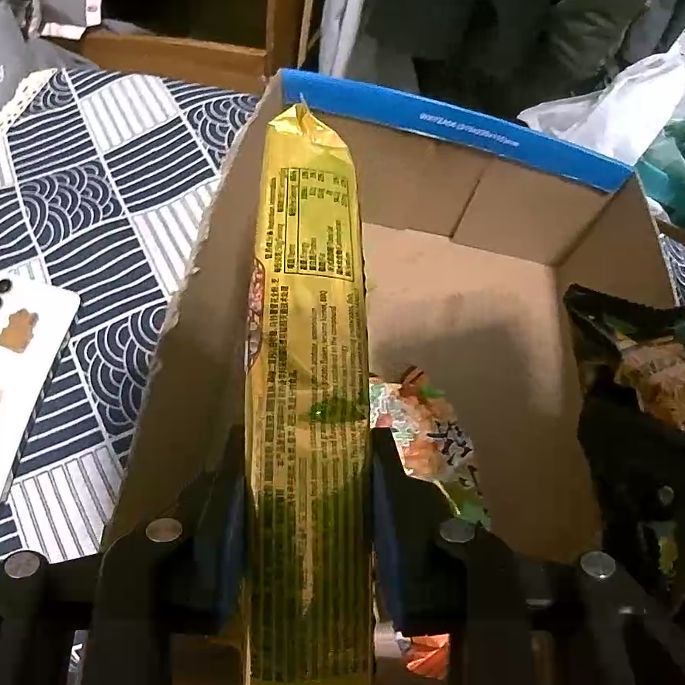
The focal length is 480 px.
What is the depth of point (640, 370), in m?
0.095
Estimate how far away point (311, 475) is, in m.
0.098
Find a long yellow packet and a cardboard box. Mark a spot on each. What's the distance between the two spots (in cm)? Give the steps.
Long yellow packet: at (306, 391), depth ≈ 10.6 cm
Cardboard box: at (483, 216), depth ≈ 29.5 cm
Difference across the image ≈ 14.4 cm
Depth difference = 29.5 − 10.6 = 18.9 cm
Distance = √(difference across the image² + depth difference²) = √(14.4² + 18.9²) = 23.8 cm
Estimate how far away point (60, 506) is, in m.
0.226
